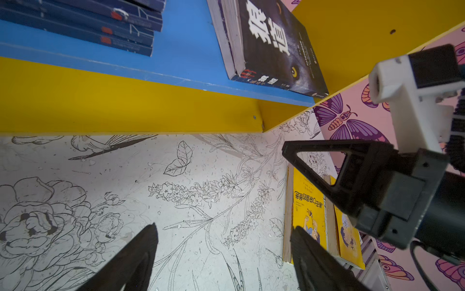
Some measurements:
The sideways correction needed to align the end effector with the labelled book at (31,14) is 4.8 in left.
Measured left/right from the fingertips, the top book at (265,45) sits 2.3 in right.
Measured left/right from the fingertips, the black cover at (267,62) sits 2.3 in right.
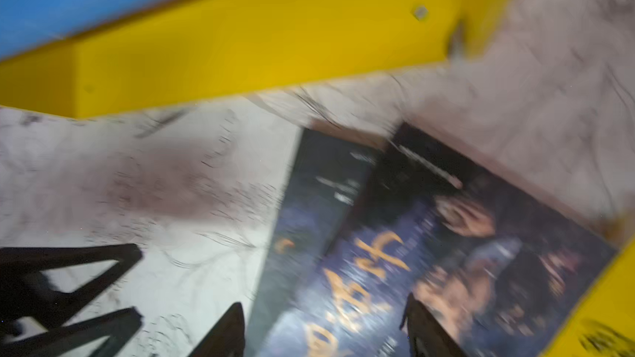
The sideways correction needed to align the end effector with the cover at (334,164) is 0.4 in right.
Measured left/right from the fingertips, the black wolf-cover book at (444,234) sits 3.3 in right.
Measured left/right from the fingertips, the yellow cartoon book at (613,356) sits 6.8 in right.
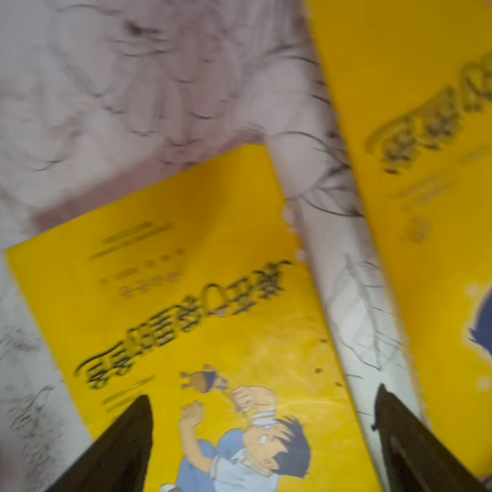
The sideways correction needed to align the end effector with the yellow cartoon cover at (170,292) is 1.7 in left.
